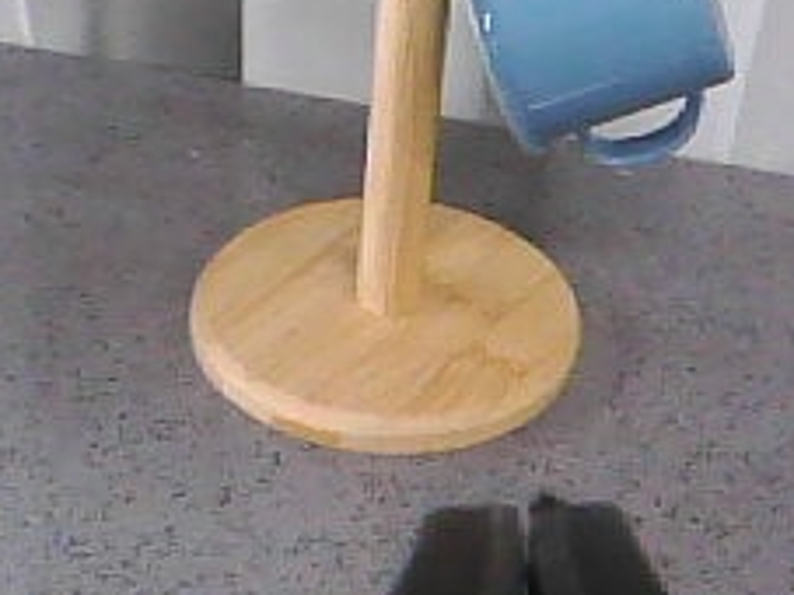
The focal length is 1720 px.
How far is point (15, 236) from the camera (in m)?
0.612
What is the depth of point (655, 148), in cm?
55.6
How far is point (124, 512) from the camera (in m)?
0.504
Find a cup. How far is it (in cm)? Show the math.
Location: (592, 1)
Edge pixels: (485, 61), (719, 2)
Size in the image = √((719 - 485)² + (61 - 2)²) = 241 px
Actual size ≈ 6.9 cm
Depth = focal length · actual size / size in the image = 1720 · 6.9 / 241 = 49.2 cm
